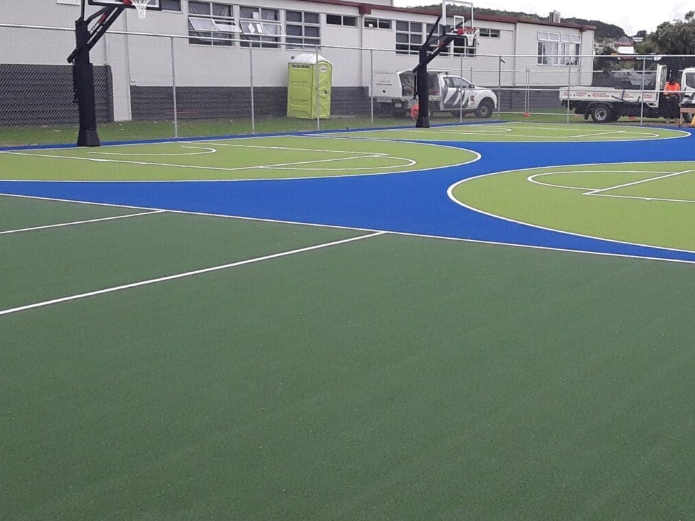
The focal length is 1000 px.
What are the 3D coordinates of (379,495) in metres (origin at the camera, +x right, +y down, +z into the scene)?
(0.14, 0.99, 4.22)

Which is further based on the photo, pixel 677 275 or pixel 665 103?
pixel 665 103

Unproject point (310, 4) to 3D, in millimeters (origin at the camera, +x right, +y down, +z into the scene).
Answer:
(-1382, -9820, 39138)

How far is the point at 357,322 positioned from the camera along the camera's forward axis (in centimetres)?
705

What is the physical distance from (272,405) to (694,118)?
102 feet

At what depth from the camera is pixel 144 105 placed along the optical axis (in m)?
33.2

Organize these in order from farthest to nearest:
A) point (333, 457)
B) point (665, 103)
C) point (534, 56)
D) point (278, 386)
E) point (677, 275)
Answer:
point (534, 56)
point (665, 103)
point (677, 275)
point (278, 386)
point (333, 457)

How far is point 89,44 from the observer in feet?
75.7

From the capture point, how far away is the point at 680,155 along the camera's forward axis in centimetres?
2211

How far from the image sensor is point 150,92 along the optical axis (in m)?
33.2

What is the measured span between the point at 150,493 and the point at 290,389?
4.66 ft

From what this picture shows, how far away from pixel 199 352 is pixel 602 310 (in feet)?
9.58

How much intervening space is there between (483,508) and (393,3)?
55192 mm

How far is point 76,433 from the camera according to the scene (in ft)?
16.6

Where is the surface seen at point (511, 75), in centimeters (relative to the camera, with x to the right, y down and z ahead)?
(789, -892, 4802)

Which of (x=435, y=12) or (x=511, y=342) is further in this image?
(x=435, y=12)

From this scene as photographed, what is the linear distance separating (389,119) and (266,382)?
106 ft

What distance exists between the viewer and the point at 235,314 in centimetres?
738

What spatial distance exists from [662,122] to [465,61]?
1175 centimetres

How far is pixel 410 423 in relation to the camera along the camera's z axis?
5.04 metres

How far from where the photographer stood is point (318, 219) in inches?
472

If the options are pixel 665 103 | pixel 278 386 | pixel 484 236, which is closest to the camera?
pixel 278 386

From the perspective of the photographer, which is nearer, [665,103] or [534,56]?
[665,103]
